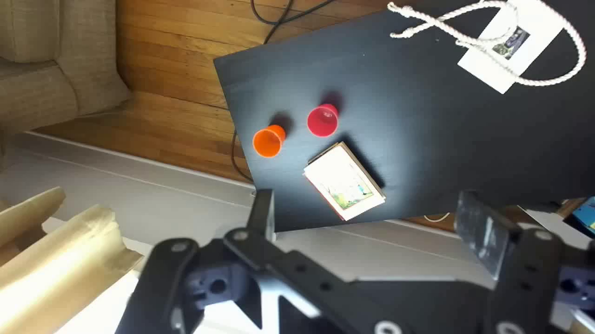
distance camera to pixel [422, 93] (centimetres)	83.0
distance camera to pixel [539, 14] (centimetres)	70.8
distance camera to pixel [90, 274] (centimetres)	88.4
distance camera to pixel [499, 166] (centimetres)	85.5
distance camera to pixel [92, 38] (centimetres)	136.8
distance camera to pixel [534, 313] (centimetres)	7.4
